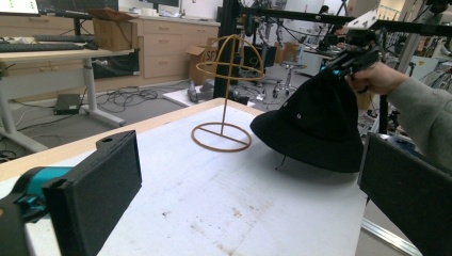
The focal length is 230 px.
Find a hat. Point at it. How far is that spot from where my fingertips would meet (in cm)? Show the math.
Where the fingertips would meet: pixel (245, 143), depth ~ 11.4 cm
Hat: pixel (308, 130), depth ~ 48.3 cm
Ahead = object depth - fingertip depth = 48.3 - 11.4 = 36.9 cm
Right of the fingertips ~ 16.2 cm
Down from the fingertips ~ -0.2 cm
Total distance = sqrt(ahead**2 + right**2 + down**2) = sqrt(36.9**2 + 16.2**2 + (-0.2)**2) = 40.3 cm
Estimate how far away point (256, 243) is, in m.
0.335
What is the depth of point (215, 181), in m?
0.451
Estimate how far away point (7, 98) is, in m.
1.491
